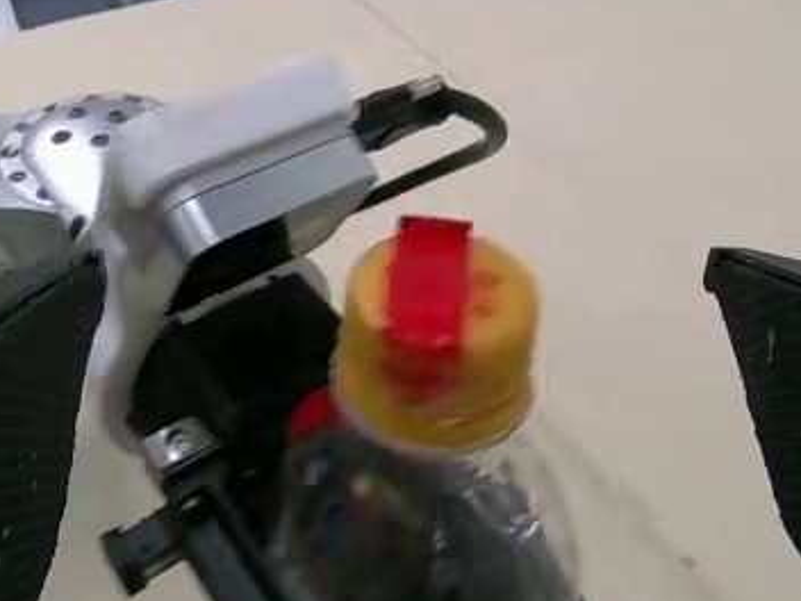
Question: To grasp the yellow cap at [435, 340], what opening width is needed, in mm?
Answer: Approximately 27 mm.

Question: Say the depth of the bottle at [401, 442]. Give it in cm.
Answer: It's roughly 13.1 cm from the lens.

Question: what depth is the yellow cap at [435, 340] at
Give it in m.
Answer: I'd say 0.118 m.

